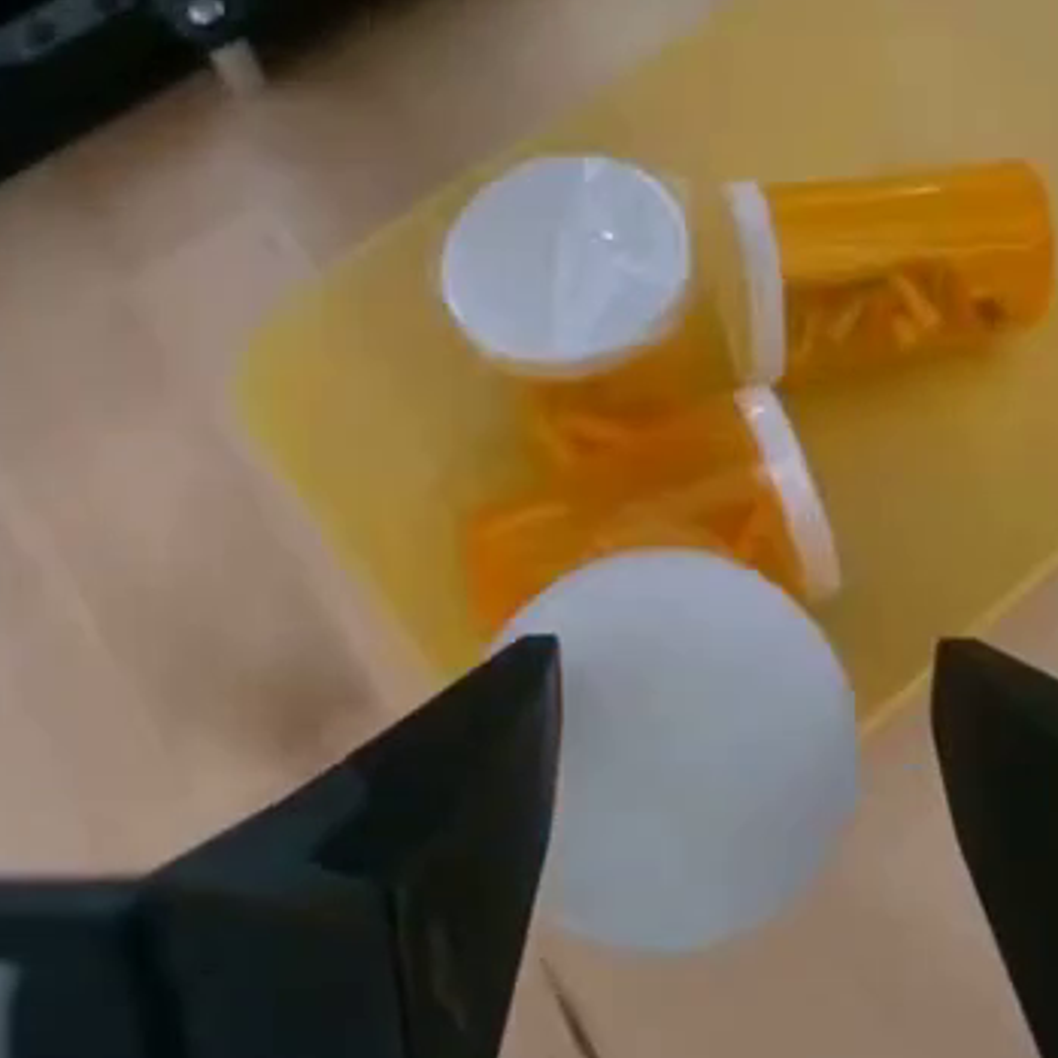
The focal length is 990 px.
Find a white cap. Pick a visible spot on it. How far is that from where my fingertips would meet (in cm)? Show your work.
Where the fingertips would meet: pixel (753, 706), depth: about 10.9 cm
White cap: pixel (562, 280), depth: about 17.2 cm
Ahead = object depth - fingertip depth = 17.2 - 10.9 = 6.3 cm
Right of the fingertips: about -2.7 cm
Down from the fingertips: about -6.3 cm
Straight-line distance = sqrt(ahead^2 + right^2 + down^2) = sqrt(6.3^2 + (-2.7)^2 + (-6.3)^2) = 9.3 cm
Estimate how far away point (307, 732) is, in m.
0.211
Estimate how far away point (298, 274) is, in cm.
25.9
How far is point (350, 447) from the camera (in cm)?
23.8
